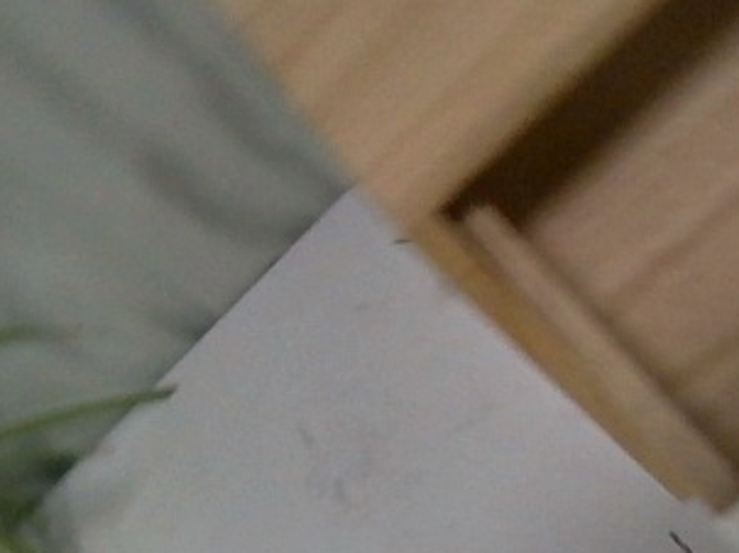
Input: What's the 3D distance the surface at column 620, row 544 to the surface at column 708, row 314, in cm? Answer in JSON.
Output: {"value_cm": 16.1}
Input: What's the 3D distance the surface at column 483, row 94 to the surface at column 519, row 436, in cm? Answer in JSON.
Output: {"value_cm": 25.2}
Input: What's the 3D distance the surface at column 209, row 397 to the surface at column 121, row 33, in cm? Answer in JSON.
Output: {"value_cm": 22.8}
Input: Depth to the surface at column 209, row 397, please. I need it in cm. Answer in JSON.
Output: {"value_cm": 63.4}
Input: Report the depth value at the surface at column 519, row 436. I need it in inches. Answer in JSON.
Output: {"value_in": 18.4}
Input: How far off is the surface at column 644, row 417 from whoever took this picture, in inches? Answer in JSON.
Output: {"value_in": 8.4}
